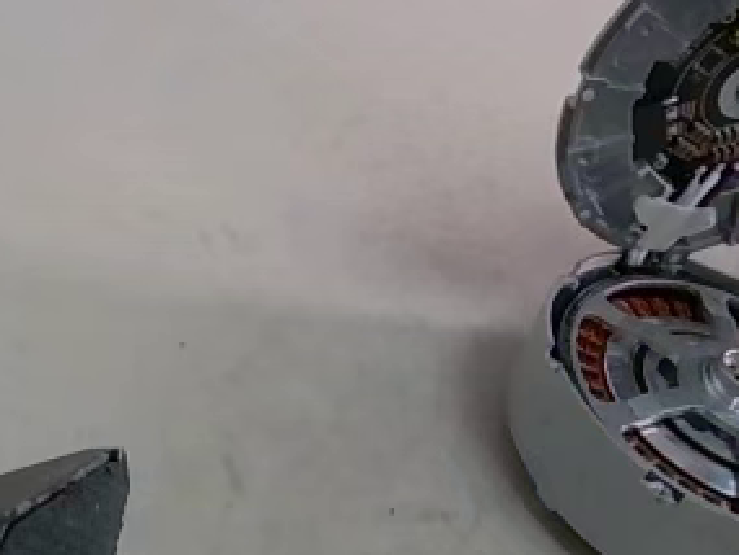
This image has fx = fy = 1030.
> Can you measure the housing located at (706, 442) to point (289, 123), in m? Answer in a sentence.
Going straight from the housing located at (706, 442) to point (289, 123) covers 0.158 m.
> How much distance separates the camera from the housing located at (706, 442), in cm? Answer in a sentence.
The housing located at (706, 442) appears at a camera distance of 19.3 cm.
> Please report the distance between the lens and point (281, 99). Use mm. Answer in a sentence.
Point (281, 99) has a depth from the camera of 311 mm.
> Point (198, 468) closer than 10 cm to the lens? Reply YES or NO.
NO
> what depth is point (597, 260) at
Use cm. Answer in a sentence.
Relative to the camera, point (597, 260) sits at a depth of 23.2 cm.
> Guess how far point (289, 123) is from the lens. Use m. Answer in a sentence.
From the viewpoint of this photo, point (289, 123) is 0.301 m away.
